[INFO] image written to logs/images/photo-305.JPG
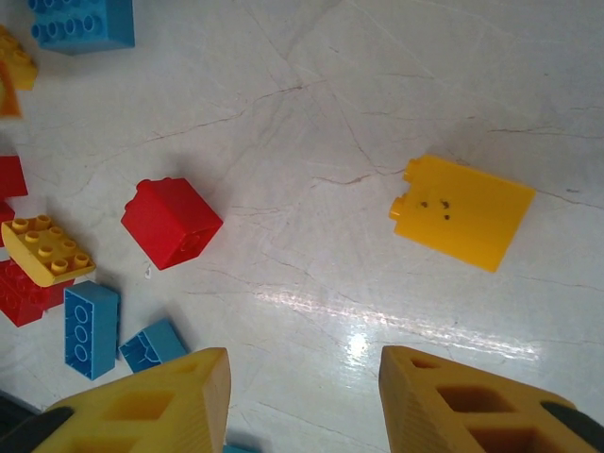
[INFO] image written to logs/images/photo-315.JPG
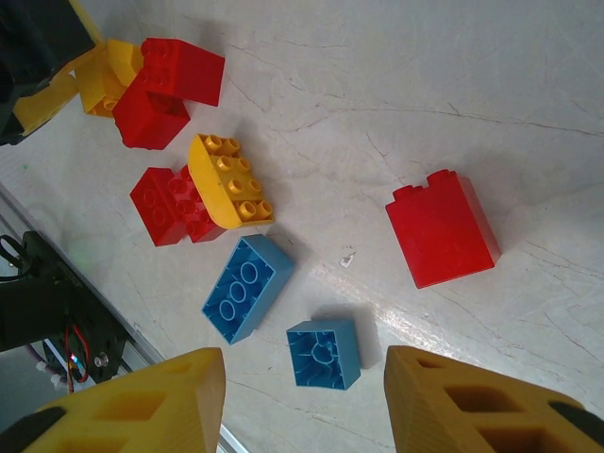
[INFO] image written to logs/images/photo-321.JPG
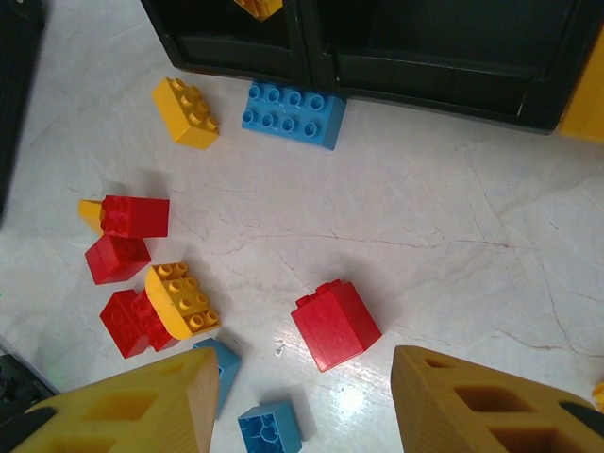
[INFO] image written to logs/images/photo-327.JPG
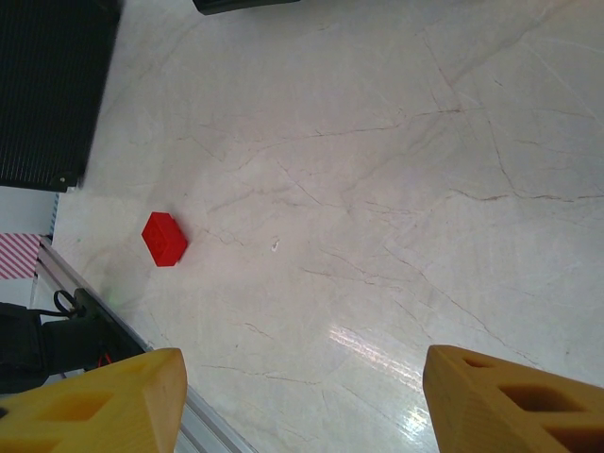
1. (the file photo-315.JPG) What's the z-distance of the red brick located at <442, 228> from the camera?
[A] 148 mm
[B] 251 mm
[A]
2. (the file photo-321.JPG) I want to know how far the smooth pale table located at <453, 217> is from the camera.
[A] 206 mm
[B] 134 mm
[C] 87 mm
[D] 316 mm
[A]
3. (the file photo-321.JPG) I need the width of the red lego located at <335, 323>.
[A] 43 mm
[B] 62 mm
[A]
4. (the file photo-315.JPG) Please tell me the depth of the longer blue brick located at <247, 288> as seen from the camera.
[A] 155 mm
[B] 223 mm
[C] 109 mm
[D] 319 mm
[B]
